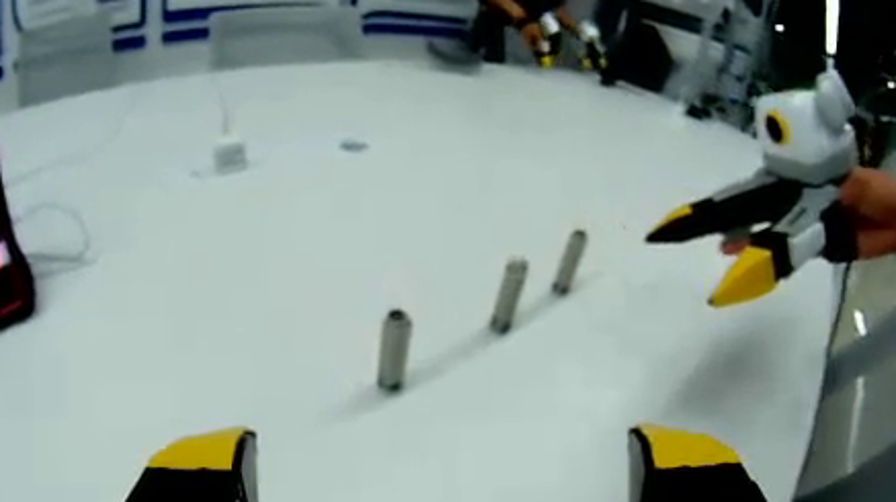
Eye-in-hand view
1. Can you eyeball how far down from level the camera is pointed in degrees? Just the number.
33
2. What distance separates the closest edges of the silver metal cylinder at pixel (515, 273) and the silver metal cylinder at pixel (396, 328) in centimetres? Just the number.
8.5
